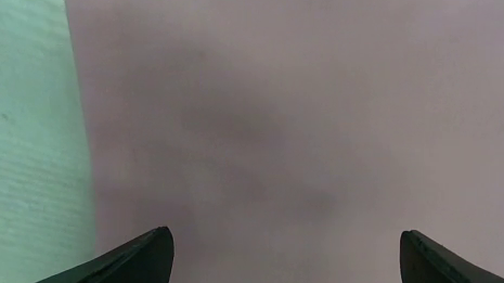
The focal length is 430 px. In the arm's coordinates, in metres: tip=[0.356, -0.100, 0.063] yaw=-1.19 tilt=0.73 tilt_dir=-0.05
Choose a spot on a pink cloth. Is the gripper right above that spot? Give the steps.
Pink cloth: pixel (289, 113)
Where the gripper would land: (256, 204)
Error right in the picture ≈ 0.015 m
Error up in the picture ≈ 0.040 m
Picture right, in the arm's axes = (cos(yaw), sin(yaw)) = (cos(-1.19), sin(-1.19)) = (0.372, -0.928)
Picture up, in the arm's axes = (-sin(yaw), cos(yaw)) = (0.928, 0.372)
Move = error right × picture right + error up × picture up = 0.015 × (0.372, -0.928) + 0.040 × (0.928, 0.372) = (0.043, 0.001) m
Goal = tip + move = (0.356, -0.100) + (0.043, 0.001) = (0.399, -0.099) m
Distance to move = √(0.043² + 0.001²) = 0.043 m
Lined up (within 0.02 m)? 0.043 ≥ 0.02, so no
